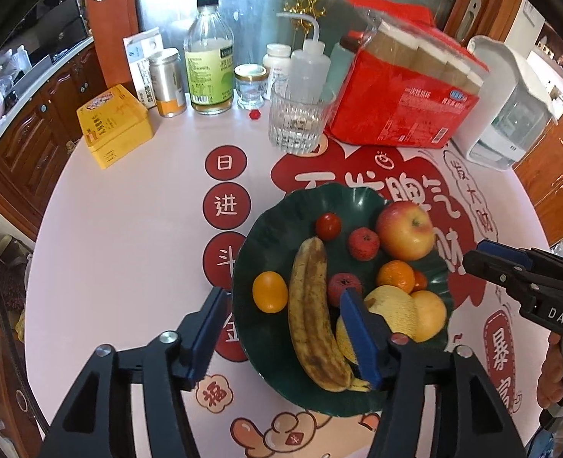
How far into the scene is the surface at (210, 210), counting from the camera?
25.7 cm
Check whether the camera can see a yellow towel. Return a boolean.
False
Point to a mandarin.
(396, 277)
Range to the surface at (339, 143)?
34.0 cm
